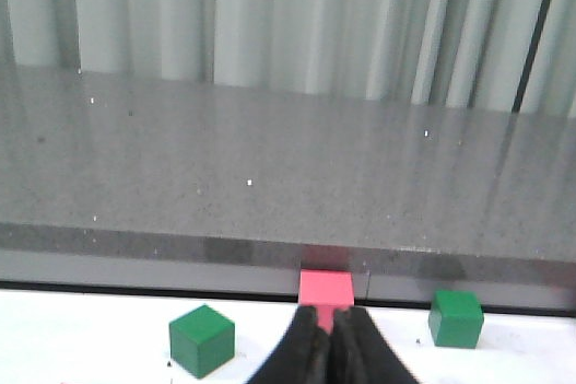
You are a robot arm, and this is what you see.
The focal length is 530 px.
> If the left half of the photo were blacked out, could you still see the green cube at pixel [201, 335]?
no
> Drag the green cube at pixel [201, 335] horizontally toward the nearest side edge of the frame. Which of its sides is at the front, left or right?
left
